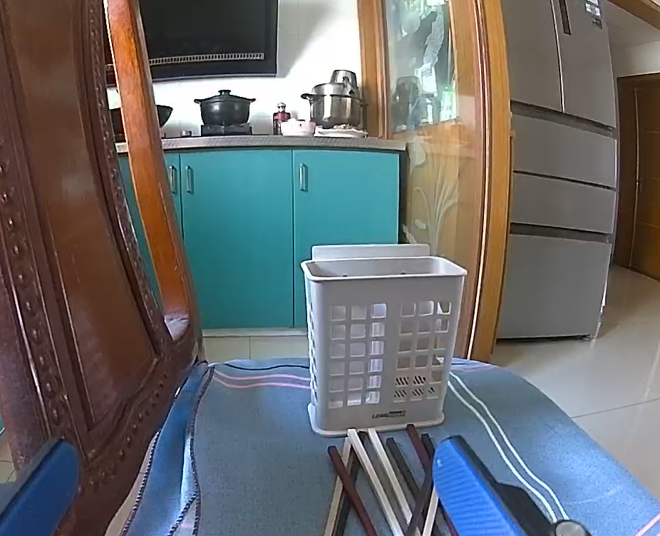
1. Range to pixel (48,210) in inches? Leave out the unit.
7.6
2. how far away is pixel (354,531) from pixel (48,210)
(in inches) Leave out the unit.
11.2
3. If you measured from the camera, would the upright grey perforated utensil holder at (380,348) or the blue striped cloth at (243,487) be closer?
blue striped cloth
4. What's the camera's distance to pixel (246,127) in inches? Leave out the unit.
69.5
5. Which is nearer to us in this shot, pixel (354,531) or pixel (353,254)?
pixel (354,531)
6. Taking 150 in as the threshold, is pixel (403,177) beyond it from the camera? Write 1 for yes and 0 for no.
0
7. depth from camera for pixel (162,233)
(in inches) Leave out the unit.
15.4
